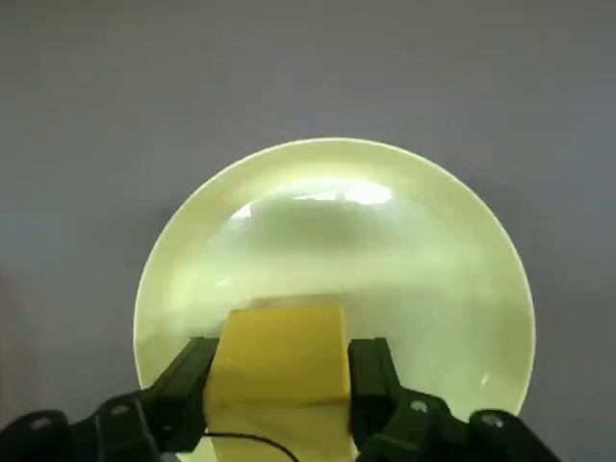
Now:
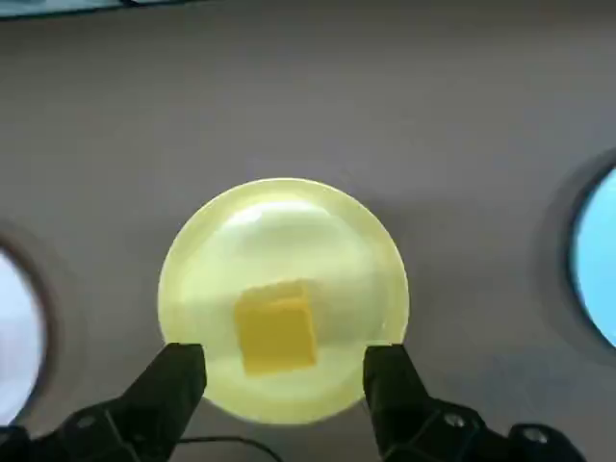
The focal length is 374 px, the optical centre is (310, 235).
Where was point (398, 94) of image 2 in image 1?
[511, 14]
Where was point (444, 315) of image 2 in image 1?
[573, 358]
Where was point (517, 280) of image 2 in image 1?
out of view
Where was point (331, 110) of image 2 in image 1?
[405, 39]
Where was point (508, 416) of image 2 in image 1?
out of view
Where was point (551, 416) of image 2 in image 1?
out of view
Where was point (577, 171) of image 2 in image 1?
out of view
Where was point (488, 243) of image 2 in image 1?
out of view
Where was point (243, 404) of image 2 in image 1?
out of view
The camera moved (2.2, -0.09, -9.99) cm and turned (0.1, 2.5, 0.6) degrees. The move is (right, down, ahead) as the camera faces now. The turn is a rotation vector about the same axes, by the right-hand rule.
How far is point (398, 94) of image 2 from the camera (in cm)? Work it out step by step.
Match in image 1: (511, 14)
Lens distortion: small
Without the rotation = (511, 14) rotated by (-0.1, -2.5, -0.6) degrees = (488, 18)
Disparity in x = 488 - 398 = 90 px
Pixels from centre = 488 - 310 = 178 px
Depth = (focal length * move right - pixels from centre * move ahead) / disparity = (374 * 2.2 - 178 * (-9.99)) / 90 = (822.8 - (-1778.22)) / 90 = 2601.02 / 90 = 28.9 cm
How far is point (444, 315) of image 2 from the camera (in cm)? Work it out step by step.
Match in image 1: (573, 358)
Lens distortion: small
Without the rotation = (573, 358) rotated by (-0.1, -2.5, -0.6) degrees = (551, 353)
Disparity in x = 551 - 444 = 107 px
Pixels from centre = 551 - 310 = 241 px
Depth = (focal length * move right - pixels from centre * move ahead) / disparity = (374 * 2.2 - 241 * (-9.99)) / 107 = (822.8 - (-2407.59)) / 107 = 3230.39 / 107 = 30.2 cm
